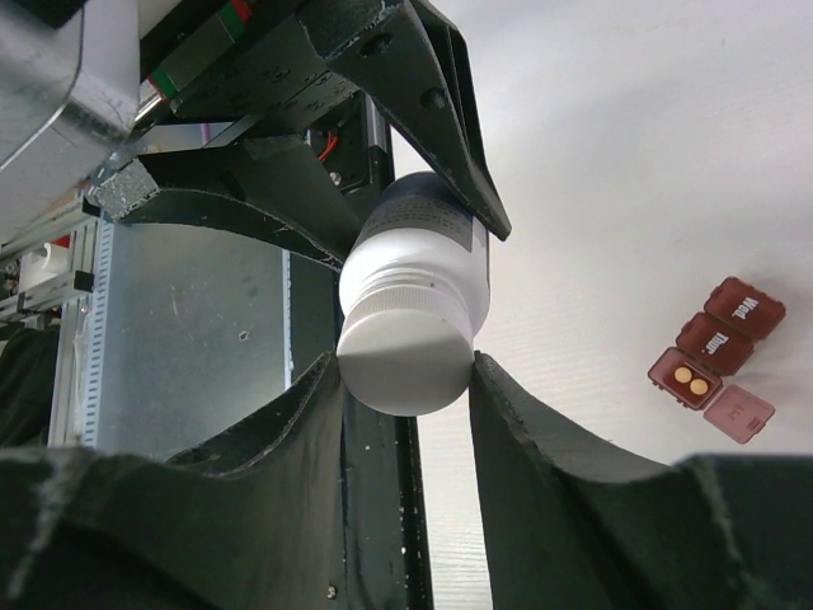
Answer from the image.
the round white plastic bottle at column 413, row 285 width estimate ... 4.8 centimetres
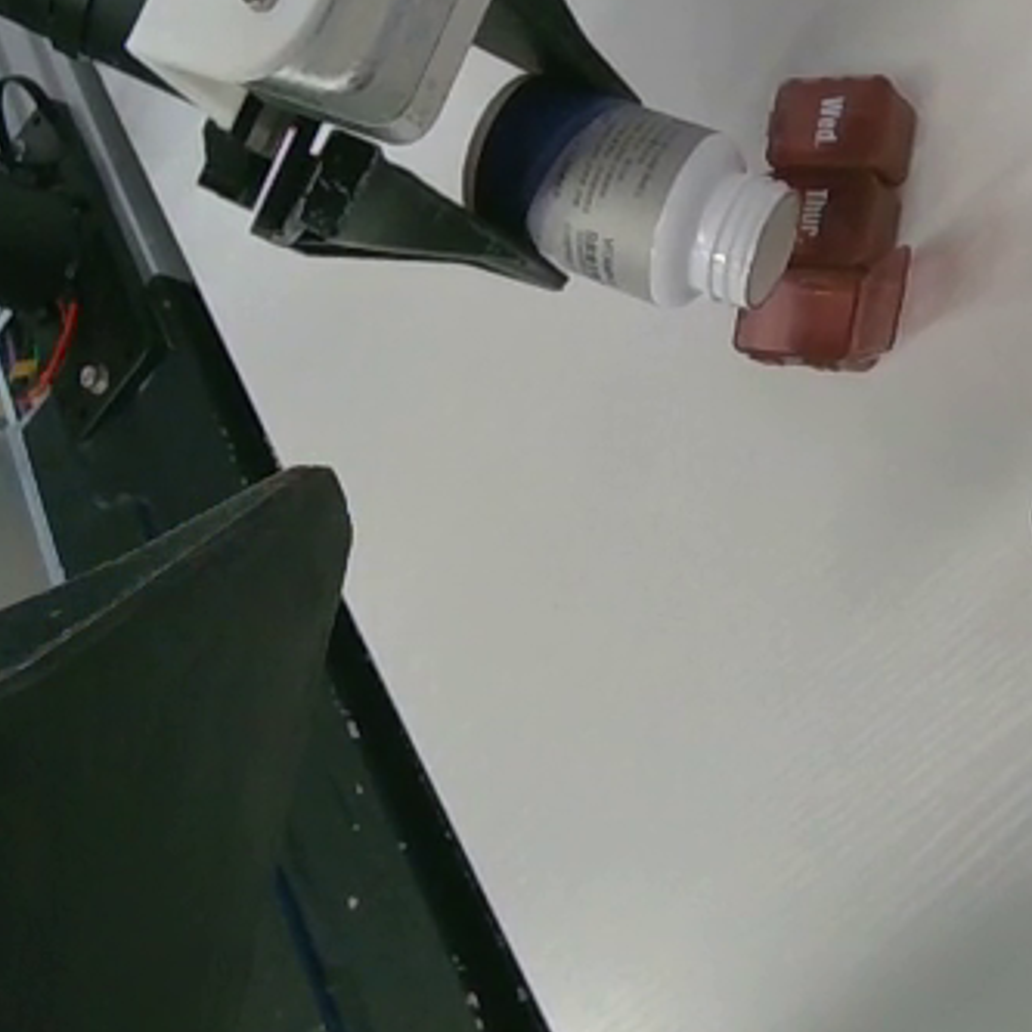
the small white bottle at column 639, row 199 width estimate ... 4.8 centimetres
